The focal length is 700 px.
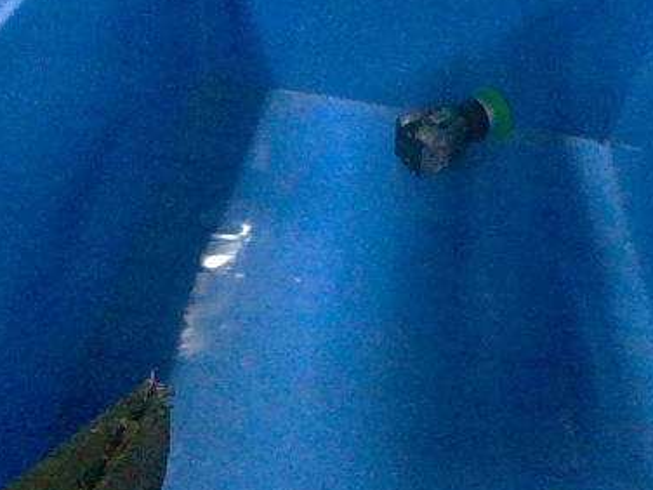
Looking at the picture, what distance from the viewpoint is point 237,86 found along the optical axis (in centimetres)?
51.5

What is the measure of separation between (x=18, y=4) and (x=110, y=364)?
174mm

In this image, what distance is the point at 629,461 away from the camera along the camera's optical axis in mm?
335

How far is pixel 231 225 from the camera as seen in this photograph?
42.7 centimetres

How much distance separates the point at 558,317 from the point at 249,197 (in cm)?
20.4

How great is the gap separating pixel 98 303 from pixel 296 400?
11.4cm

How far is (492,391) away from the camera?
1.182 ft

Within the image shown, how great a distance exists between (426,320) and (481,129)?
0.165 metres

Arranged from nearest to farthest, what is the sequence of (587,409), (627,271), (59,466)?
(59,466)
(587,409)
(627,271)

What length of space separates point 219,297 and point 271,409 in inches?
2.96

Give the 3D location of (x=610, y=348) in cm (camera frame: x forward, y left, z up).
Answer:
(38.4, -16.3, -6.0)

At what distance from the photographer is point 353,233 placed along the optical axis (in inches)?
16.99

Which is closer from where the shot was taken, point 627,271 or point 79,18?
point 79,18

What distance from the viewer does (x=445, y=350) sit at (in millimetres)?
377

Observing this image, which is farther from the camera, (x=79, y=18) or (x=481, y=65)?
(x=481, y=65)

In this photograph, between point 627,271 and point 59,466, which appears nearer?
point 59,466

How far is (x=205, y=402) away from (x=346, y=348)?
7.8cm

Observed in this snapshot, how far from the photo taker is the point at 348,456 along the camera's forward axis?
12.99 inches

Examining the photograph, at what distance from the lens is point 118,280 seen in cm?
38.9

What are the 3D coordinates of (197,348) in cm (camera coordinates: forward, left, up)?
(36.5, 6.6, -5.3)

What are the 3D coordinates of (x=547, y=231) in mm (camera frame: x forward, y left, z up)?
(447, -147, 9)

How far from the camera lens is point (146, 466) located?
8.9 cm

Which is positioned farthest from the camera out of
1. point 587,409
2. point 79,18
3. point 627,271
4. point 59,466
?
point 627,271
